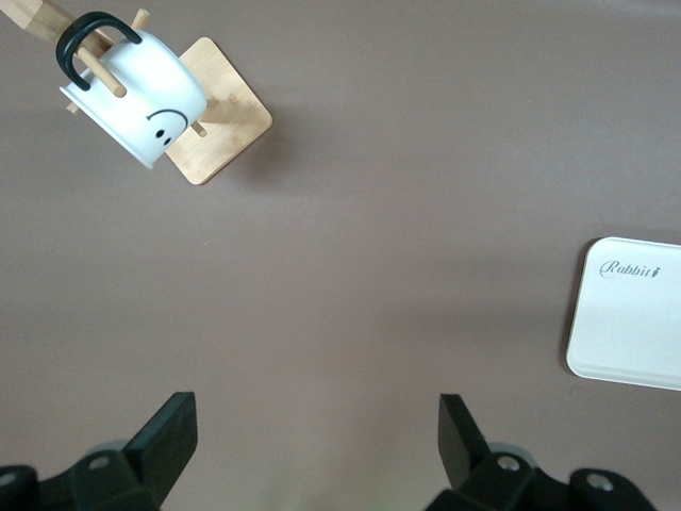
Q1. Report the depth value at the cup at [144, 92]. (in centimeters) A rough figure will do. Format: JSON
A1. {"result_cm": 34}

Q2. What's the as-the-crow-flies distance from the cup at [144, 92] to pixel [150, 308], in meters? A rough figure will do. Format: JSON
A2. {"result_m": 0.42}

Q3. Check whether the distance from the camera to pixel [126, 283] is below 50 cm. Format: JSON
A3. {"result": false}

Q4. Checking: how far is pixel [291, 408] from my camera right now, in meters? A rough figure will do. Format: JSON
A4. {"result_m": 0.67}

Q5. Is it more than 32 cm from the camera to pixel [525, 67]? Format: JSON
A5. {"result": true}

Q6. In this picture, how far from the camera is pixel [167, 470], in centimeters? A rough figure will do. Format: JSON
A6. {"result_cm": 13}

